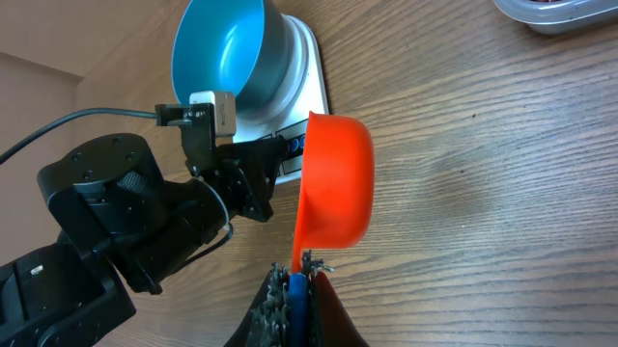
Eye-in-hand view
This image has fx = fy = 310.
What is the true 3D distance from the point at (146, 228) to the point at (198, 238), in cm? Round it.
Answer: 5
Guess how far the point at (396, 161) is from the lens. Report lengths in cm. Round it.
Answer: 32
From this vantage point, how far off is the point at (198, 238), in cm? Round it.
Answer: 27
Which of the point at (342, 70) and the point at (139, 229) is at the front, depth-wise?
Answer: point at (139, 229)
Can you tell how far the point at (145, 120) is from the camera, in cm? Round it.
Answer: 65
